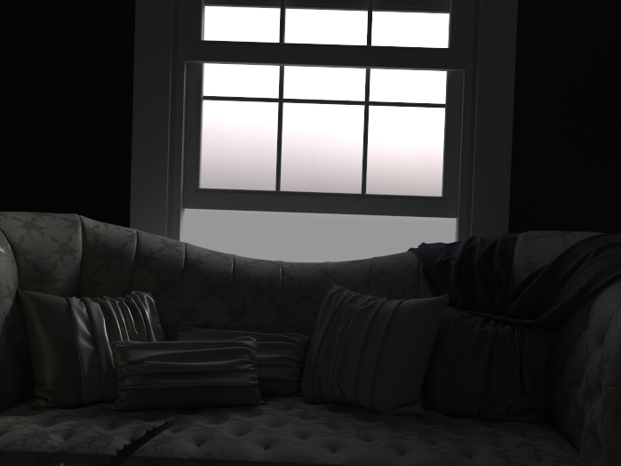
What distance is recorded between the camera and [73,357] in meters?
2.87

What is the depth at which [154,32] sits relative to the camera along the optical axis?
12.7 ft

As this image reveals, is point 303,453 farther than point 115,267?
No

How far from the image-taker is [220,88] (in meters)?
3.97

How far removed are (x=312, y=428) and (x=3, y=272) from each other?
1.29 m

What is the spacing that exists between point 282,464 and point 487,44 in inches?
91.8

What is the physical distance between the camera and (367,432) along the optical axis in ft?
8.49

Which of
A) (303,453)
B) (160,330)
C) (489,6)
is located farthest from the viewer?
(489,6)

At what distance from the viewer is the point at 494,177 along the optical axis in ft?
12.4

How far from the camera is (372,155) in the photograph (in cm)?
392

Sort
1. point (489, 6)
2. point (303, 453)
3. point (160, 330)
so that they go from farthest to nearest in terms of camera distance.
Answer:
1. point (489, 6)
2. point (160, 330)
3. point (303, 453)

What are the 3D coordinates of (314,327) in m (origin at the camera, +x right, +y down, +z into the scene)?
(0.02, 0.39, 3.25)

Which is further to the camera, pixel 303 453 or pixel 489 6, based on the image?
pixel 489 6

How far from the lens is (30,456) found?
240 cm

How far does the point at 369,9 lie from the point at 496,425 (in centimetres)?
211

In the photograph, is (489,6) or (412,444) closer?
(412,444)

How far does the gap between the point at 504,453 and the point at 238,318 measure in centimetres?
130

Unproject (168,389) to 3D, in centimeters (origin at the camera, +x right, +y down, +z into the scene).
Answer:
(-50, 55, 279)

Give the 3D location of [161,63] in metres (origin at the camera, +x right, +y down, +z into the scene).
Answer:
(-0.72, -0.82, 3.87)

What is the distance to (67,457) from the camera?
7.84 feet

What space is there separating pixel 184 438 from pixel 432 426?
2.71 ft

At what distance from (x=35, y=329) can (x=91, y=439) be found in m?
0.65

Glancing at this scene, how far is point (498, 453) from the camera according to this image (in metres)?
2.38
